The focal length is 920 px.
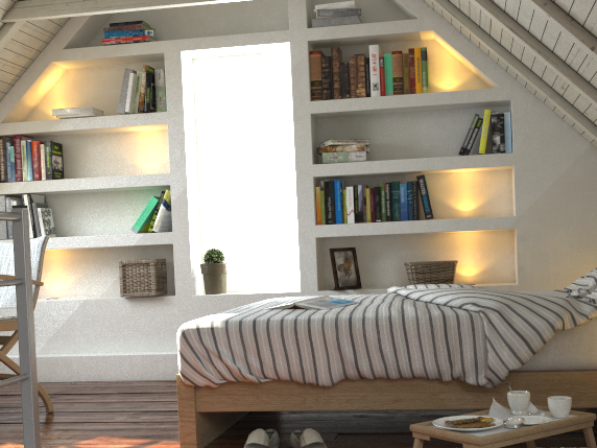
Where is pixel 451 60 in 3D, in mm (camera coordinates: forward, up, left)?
(4960, 872, -818)

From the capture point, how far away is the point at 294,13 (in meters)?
4.92

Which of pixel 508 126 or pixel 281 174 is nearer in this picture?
pixel 508 126

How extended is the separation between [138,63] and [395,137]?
153 centimetres

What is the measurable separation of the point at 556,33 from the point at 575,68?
10.7 inches

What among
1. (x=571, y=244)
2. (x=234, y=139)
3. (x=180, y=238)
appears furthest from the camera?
(x=234, y=139)

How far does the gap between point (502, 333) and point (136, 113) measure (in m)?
2.94

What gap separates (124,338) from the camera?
506 centimetres

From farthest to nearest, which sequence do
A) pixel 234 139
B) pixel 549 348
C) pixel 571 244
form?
pixel 234 139
pixel 571 244
pixel 549 348

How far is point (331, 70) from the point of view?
16.1ft

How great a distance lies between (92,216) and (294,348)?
266cm

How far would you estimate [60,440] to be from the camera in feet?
11.2

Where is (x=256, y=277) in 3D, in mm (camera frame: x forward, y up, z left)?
(5224, -305, 241)

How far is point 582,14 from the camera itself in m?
2.90

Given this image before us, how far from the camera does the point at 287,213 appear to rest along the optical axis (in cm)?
522

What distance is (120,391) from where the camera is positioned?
4.60m

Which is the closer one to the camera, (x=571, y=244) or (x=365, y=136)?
(x=571, y=244)

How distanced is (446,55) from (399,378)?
250cm

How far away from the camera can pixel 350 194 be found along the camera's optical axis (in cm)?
488

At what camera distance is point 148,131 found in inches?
207

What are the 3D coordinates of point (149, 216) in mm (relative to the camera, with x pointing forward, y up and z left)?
(5122, 38, 826)

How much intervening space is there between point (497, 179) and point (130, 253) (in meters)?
2.09

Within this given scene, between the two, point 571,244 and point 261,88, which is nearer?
point 571,244
